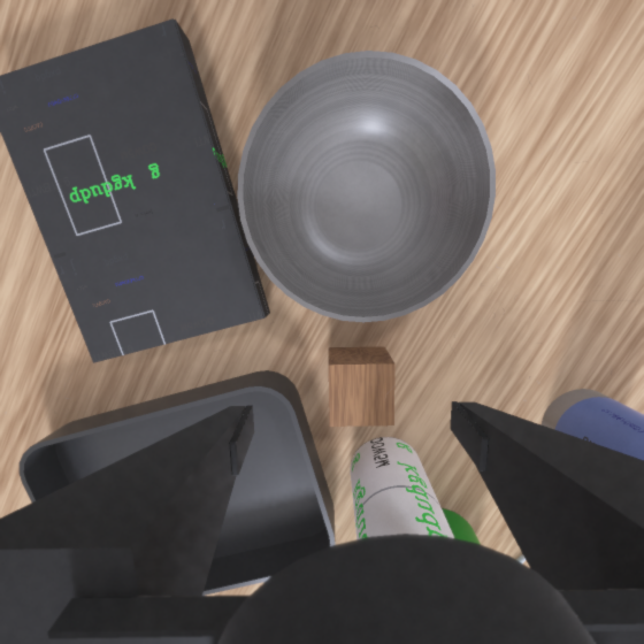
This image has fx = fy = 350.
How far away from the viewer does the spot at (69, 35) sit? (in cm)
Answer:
21.7 centimetres
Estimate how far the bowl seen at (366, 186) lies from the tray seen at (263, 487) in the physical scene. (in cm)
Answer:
23.2 centimetres
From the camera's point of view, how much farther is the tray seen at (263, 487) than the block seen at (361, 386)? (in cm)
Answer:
5.6 centimetres
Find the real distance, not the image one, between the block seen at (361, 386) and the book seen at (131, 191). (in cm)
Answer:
18.5 centimetres
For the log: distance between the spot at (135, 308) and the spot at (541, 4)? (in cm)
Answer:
31.2 centimetres
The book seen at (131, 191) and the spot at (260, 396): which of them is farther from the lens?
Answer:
the spot at (260, 396)
